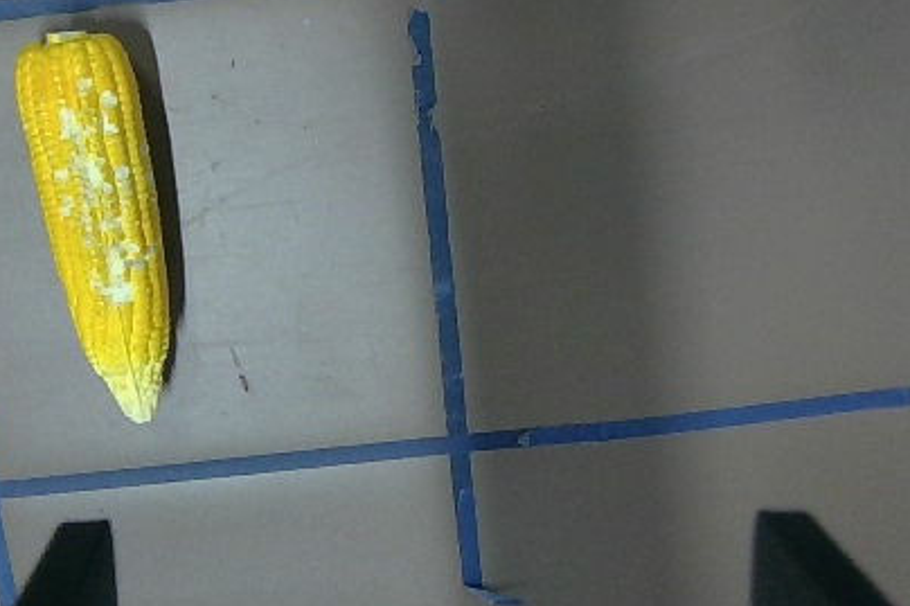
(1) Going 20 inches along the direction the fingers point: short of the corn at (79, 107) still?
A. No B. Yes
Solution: A
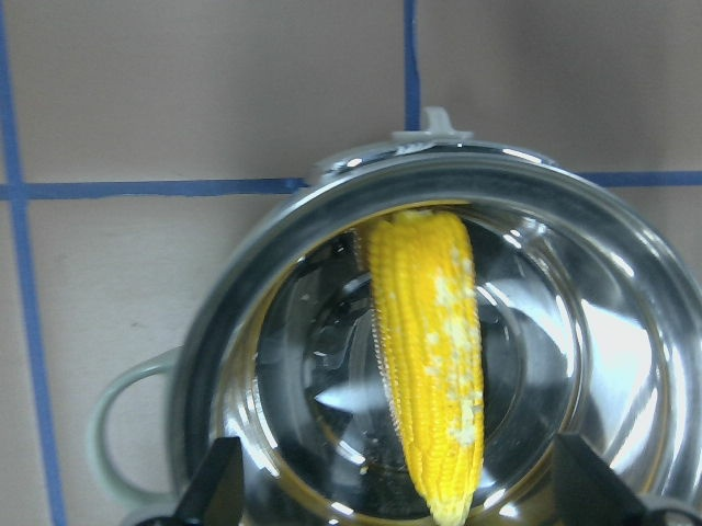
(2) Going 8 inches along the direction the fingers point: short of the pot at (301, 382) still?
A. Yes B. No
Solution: B
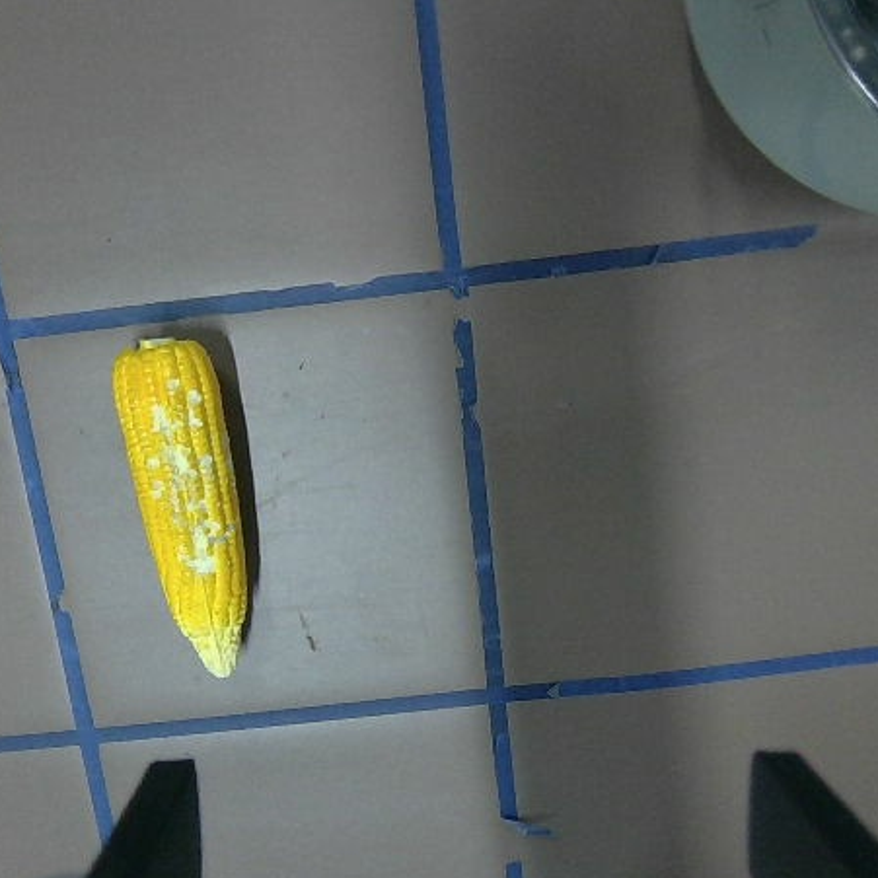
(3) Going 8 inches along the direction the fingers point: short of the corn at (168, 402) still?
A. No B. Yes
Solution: B
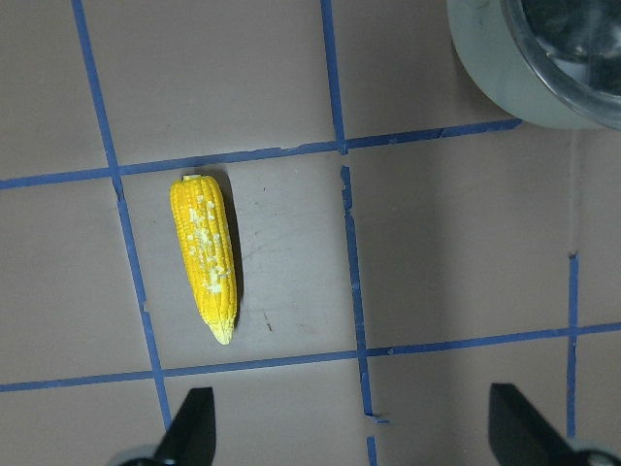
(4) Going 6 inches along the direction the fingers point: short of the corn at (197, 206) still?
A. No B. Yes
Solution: B
